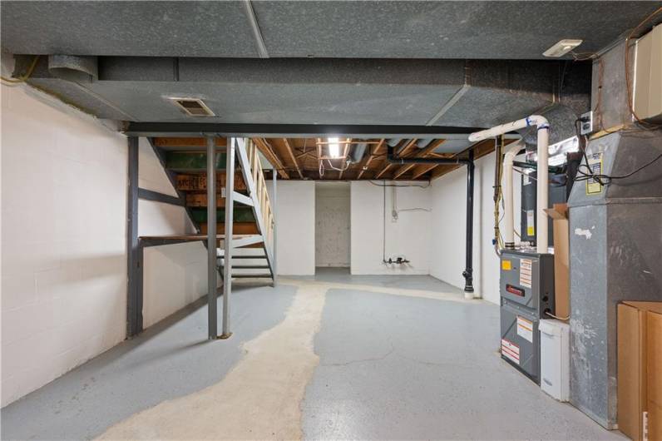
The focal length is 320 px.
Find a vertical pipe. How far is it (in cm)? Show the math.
Position in the image: (212, 237)
Endpoints: (210, 136), (212, 339)
Apparent size = √((212 − 210)² + (339 − 136)²) = 203 px
Actual size ≈ 196.0 cm
Distance from the camera = focal length × actual size / apparent size = 320 × 196.0 / 203 = 309.0 cm
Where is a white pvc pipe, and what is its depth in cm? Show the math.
Position in the image: (540, 168)
Endpoints: (517, 120), (545, 251)
Apparent size = √((545 − 517)² + (251 − 120)²) = 134 px
Actual size ≈ 100.0 cm
Distance from the camera = focal length × actual size / apparent size = 320 × 100.0 / 134 = 238.8 cm
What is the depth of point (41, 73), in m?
2.128
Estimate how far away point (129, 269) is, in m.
3.105
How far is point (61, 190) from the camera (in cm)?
243.8
